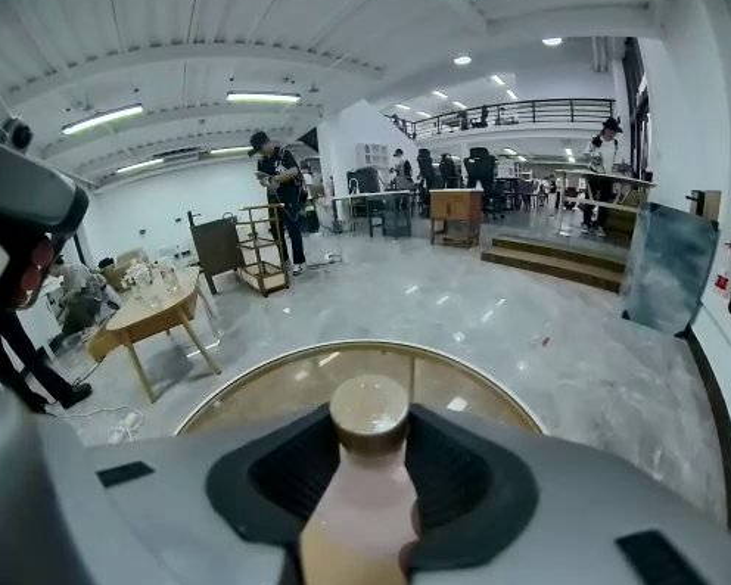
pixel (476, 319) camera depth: 4.2 feet
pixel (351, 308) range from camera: 5.2 feet
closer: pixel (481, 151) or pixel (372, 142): pixel (481, 151)
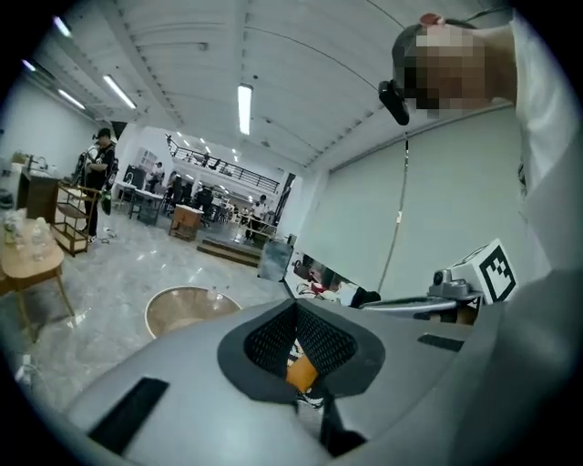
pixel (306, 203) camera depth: 9.6 feet
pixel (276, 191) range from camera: 16.2 feet
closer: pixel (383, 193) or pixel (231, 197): pixel (383, 193)
